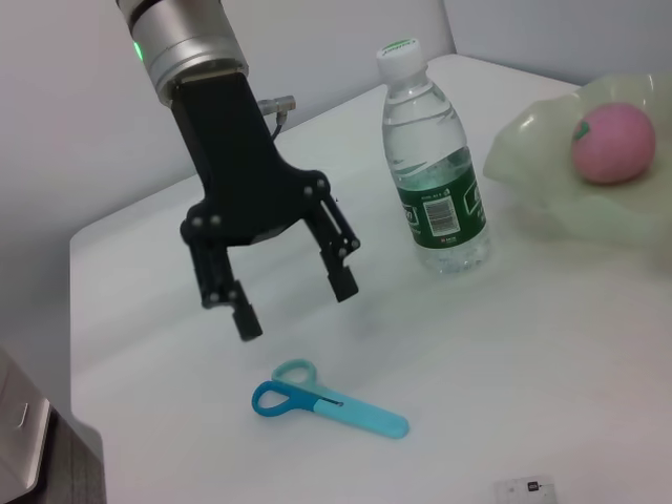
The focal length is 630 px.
Question: what is distance of the pink peach at (611, 142) to the camera
Answer: The pink peach at (611, 142) is at a depth of 50.0cm.

Question: Next: the bottle at (431, 167) or the spot at pixel (572, 185), which is closer to the camera?
Answer: The nearer to the camera, of the bottle at (431, 167) and the spot at pixel (572, 185), is the bottle at (431, 167).

Question: Tell me the distance from the camera to the spot at pixel (655, 128).
Answer: The z-distance from the camera to the spot at pixel (655, 128) is 54.9cm.

Question: The pink peach at (611, 142) is how far from the bottle at (431, 167)?
Answer: The pink peach at (611, 142) lies at a distance from the bottle at (431, 167) of about 15.7cm.

Question: Quick one: depth of the spot at pixel (287, 322)?
Answer: Judging by eye, the spot at pixel (287, 322) is 52.7cm from the camera.

Question: For this image, determine the depth of the spot at pixel (143, 414).
Answer: Relative to the camera, the spot at pixel (143, 414) sits at a depth of 49.1cm.

Question: At what distance from the camera does the spot at pixel (406, 143) appear?
Answer: Relative to the camera, the spot at pixel (406, 143) sits at a depth of 44.7cm.

Question: Could you check which is nearer to the camera, the spot at pixel (242, 393) or the spot at pixel (261, 255)?
Answer: Of the spot at pixel (242, 393) and the spot at pixel (261, 255), the camera is closer to the spot at pixel (242, 393).

